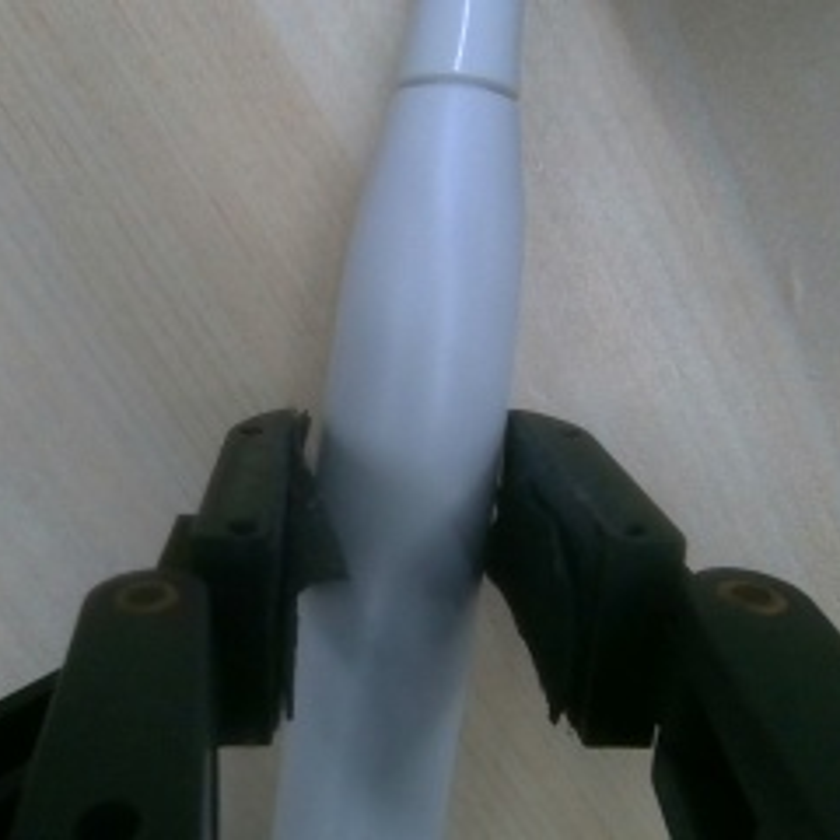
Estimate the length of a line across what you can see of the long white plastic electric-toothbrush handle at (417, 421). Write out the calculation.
Physical span ≈ 2.1 cm
Edges: (323, 408), (500, 434)
Span in pixels = sqrt((500 - 323)^2 + (434 - 408)^2) = 179 px
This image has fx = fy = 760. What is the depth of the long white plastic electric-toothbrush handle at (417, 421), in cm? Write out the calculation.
Distance = focal length * physical span / span in pixels = 760 * 2.1 / 179 = 8.9 cm
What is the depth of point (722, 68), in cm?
10.9
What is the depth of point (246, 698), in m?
0.074
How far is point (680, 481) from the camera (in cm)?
12.0
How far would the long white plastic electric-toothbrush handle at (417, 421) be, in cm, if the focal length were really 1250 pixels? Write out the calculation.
Distance = focal length * physical span / span in pixels = 1250 * 2.1 / 179 = 14.7 cm
